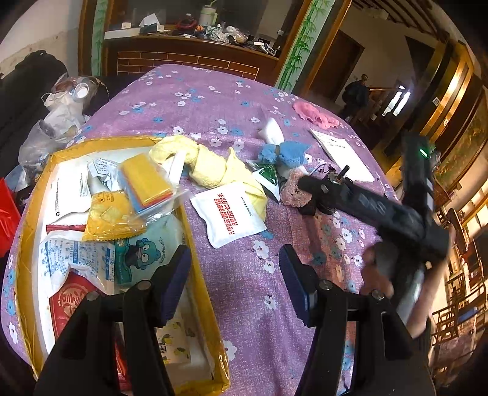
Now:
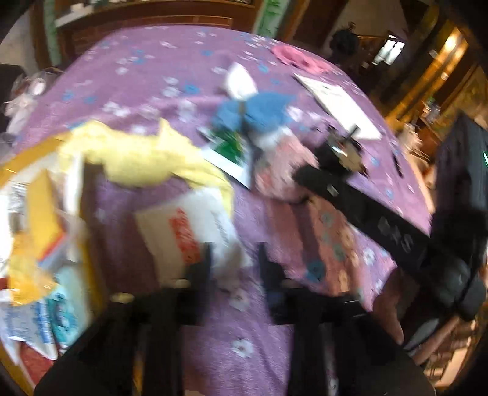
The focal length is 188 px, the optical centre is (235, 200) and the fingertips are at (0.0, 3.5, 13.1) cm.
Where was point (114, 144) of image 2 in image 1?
[201, 153]
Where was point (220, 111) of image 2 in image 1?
[261, 149]
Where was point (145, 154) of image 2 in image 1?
[221, 166]
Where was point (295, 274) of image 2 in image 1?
[304, 258]
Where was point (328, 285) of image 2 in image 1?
[328, 269]
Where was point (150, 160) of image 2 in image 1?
[223, 170]
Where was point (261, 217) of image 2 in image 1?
[284, 220]
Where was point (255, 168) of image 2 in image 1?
[282, 189]
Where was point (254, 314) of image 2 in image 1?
[279, 278]
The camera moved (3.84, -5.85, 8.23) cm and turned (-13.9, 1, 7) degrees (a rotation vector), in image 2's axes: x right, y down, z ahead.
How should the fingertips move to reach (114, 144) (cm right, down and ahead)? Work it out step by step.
Same point in image 1: (201, 153)
Lens distortion: too large to triangulate
Depth by eye: about 11.4 cm
Right of the camera: about -8.9 cm
Down from the camera: about -4.1 cm
Offset = (right, down, depth) - fingertips = (-8.9, -4.1, 11.4) - (0.0, 3.5, 13.1) = (-8.9, -7.6, -1.7) cm
Would closing now pinch that exact spot? no
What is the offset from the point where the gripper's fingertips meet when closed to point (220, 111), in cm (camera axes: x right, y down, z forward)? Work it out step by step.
Same point in image 1: (261, 149)
Lens distortion: too large to triangulate
Depth by eye: about 16.6 cm
Right of the camera: about -1.4 cm
Down from the camera: about -8.6 cm
Offset = (right, down, depth) - fingertips = (-1.4, -8.6, 16.6) - (0.0, 3.5, 13.1) = (-1.4, -12.1, 3.5) cm
Would closing now pinch that exact spot? no
